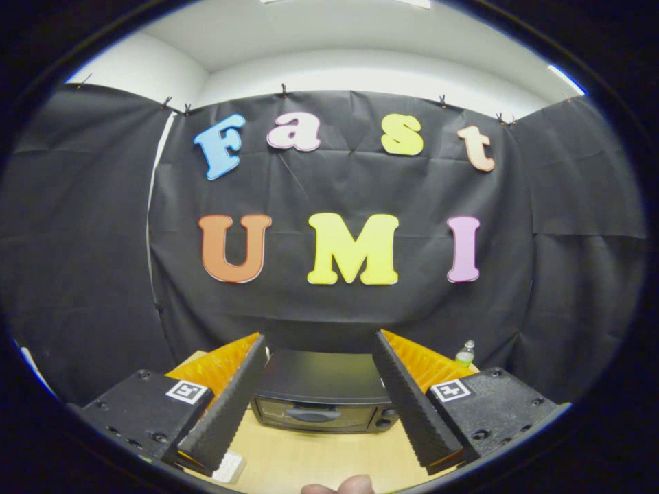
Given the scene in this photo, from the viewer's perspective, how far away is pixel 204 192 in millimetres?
811

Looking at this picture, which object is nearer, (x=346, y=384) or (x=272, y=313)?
(x=346, y=384)

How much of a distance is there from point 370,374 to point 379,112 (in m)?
1.103

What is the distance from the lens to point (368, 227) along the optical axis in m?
0.799

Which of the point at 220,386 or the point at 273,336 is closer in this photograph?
the point at 220,386

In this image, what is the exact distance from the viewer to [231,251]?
31.18 inches

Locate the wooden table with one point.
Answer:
(322, 460)

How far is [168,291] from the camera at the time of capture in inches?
30.10

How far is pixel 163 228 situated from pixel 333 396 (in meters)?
0.952

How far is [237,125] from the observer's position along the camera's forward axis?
816 millimetres

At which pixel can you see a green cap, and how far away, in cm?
(465,353), 49.4 cm

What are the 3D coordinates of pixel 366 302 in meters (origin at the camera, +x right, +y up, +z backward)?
(0.137, -0.232, -0.772)

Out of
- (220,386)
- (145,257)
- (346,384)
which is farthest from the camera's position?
(145,257)

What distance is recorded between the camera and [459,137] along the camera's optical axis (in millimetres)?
781

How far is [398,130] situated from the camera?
31.34 inches

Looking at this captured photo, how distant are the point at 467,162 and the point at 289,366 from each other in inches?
43.40

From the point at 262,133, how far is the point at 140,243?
2.557 ft

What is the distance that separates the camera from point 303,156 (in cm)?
80.8

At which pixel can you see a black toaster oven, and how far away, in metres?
(320, 398), 0.337 metres

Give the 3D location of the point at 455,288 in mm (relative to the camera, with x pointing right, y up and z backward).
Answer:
(501, -186, -760)
